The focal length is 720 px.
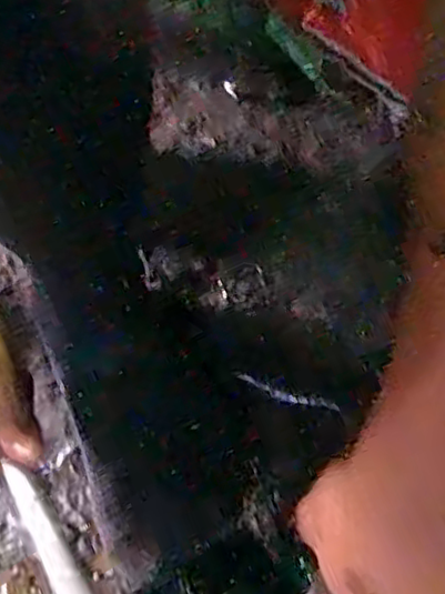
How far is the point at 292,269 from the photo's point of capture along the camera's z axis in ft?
1.775

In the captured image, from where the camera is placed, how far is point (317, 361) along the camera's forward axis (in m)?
0.528

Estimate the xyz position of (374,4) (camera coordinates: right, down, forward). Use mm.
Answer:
(100, -193, 462)

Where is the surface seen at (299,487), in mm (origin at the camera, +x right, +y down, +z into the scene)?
(51, 127, 493)

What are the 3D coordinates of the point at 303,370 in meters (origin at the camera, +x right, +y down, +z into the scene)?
(0.059, 0.052, 0.529)

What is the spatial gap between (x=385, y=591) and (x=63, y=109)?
0.388 m

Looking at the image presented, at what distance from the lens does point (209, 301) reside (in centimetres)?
54.2

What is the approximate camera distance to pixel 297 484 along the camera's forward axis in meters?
0.494

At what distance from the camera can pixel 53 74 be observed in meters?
0.529

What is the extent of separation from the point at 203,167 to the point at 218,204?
0.031 m

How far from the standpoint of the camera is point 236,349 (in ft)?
1.760

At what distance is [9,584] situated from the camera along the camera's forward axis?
1.578 feet

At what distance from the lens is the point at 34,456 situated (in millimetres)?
358

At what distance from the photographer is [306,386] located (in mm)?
525
